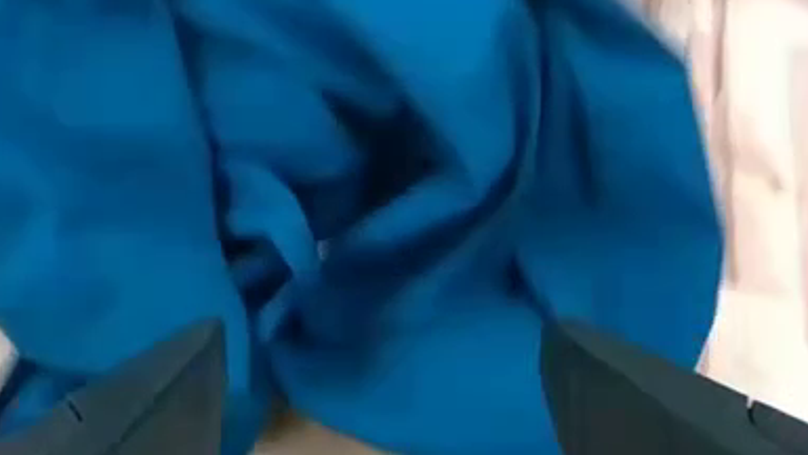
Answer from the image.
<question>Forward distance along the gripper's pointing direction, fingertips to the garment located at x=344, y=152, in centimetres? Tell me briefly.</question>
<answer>14.9 cm in the pointing direction.</answer>
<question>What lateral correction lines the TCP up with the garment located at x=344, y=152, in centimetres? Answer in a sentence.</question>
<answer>I'd say 0.5 cm to the left.</answer>
